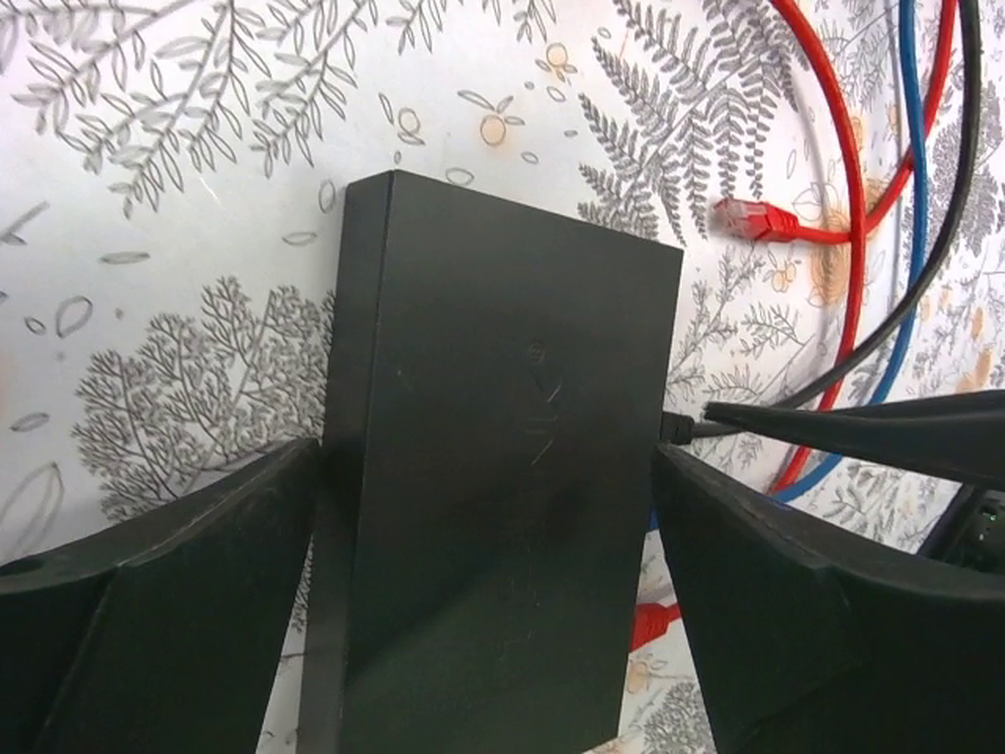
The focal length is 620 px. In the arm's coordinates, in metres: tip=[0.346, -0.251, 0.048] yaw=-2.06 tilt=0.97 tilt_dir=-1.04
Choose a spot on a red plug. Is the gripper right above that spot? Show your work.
Red plug: pixel (756, 220)
Going straight down, the gripper lands at: (478, 455)
Offset right in the picture ≈ 0.136 m
Offset up in the picture ≈ 0.071 m
Picture right, in the arm's axes = (cos(yaw), sin(yaw)) = (cos(-2.06), sin(-2.06)) = (-0.470, -0.883)
Picture up, in the arm's axes = (-sin(yaw), cos(yaw)) = (0.883, -0.470)
Move = offset right × picture right + offset up × picture up = 0.136 × (-0.470, -0.883) + 0.071 × (0.883, -0.470) = (-0.001, -0.153) m
Target = tip + move = (0.346, -0.251) + (-0.001, -0.153) = (0.345, -0.404) m
Length of the move = √((-0.001)² + (-0.153)²) = 0.153 m
Lined up (within 0.02 m)? 0.153 ≥ 0.02, so no
